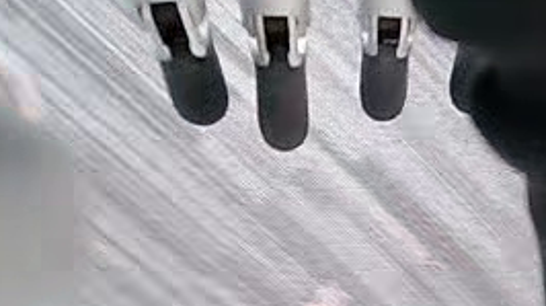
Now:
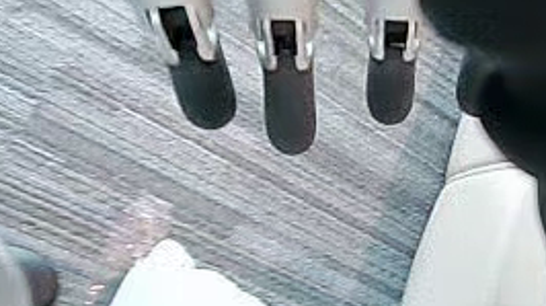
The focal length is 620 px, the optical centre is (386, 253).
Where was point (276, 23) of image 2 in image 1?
on the gripper
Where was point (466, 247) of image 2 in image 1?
out of view
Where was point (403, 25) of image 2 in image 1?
on the gripper
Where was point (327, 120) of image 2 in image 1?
[488, 258]
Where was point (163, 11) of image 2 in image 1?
on the gripper
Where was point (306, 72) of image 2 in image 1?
on the gripper
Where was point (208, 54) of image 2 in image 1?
on the gripper
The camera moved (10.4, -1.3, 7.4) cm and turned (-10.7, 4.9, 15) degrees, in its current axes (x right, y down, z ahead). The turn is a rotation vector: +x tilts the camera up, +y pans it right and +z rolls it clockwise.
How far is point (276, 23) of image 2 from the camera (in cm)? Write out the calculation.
Match in image 1: it moves with the camera, so can't triangulate
Depth ≈ 16.1 cm
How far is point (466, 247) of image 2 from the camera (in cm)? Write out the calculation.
Match in image 1: out of view, so can't triangulate
Depth ≈ 62.7 cm
